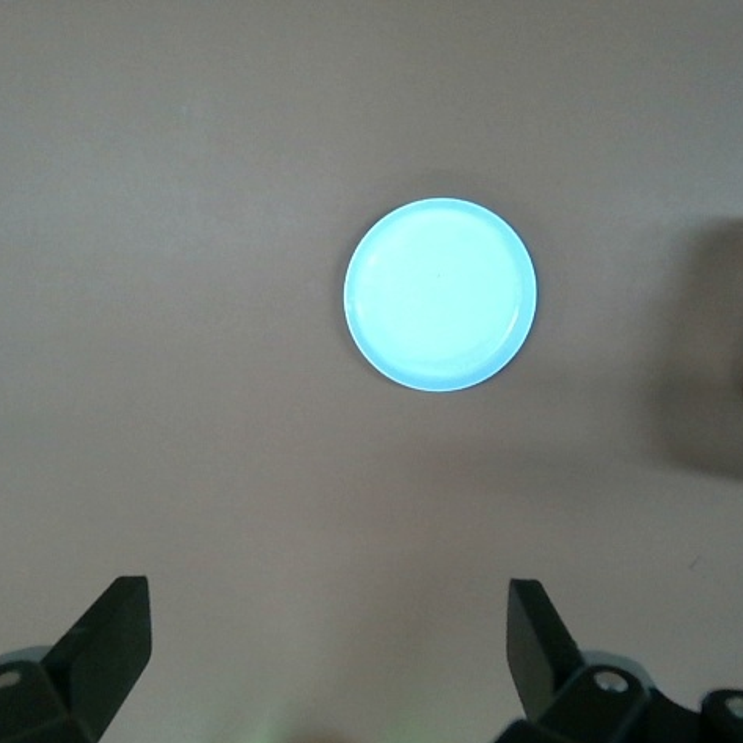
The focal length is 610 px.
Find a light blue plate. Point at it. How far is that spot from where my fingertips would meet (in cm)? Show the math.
Where the fingertips would meet: at (328, 613), depth ~ 16.4 cm
Light blue plate: at (440, 286), depth ~ 60.0 cm
Forward = object depth - fingertip depth = 60.0 - 16.4 = 43.6 cm
Right of the fingertips ~ 8.4 cm
Down from the fingertips ~ -15.8 cm
Straight-line distance = sqrt(forward**2 + right**2 + down**2) = sqrt(43.6**2 + 8.4**2 + (-15.8)**2) = 47.1 cm
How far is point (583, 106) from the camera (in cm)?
57.4
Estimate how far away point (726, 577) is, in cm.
64.6
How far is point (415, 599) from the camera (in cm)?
66.3
